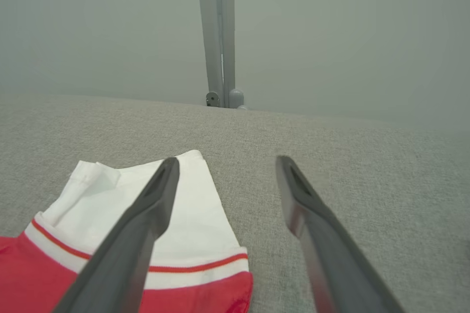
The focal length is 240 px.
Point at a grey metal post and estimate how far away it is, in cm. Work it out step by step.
Pixel: (215, 36)
Opposite edges: (203, 39), (234, 36)
Size in pixels = √((234 - 203)² + (39 - 36)²) = 31 px
Actual size ≈ 7.2 cm
Distance = focal length · actual size / size in pixels = 240 · 7.2 / 31 = 55.7 cm
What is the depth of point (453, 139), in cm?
27.7
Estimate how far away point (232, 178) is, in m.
0.224
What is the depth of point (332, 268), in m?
0.063
